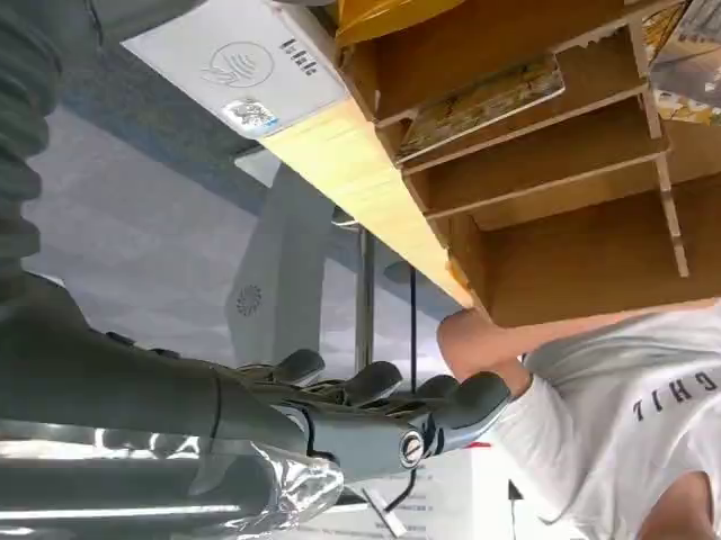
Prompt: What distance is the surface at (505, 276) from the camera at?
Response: approx. 0.285 meters

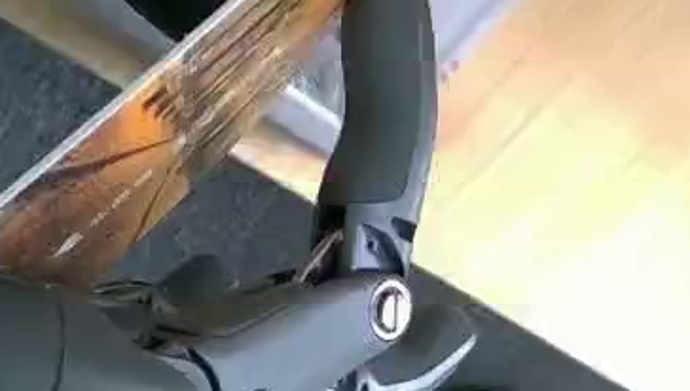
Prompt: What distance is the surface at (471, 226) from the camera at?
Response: approx. 0.243 meters

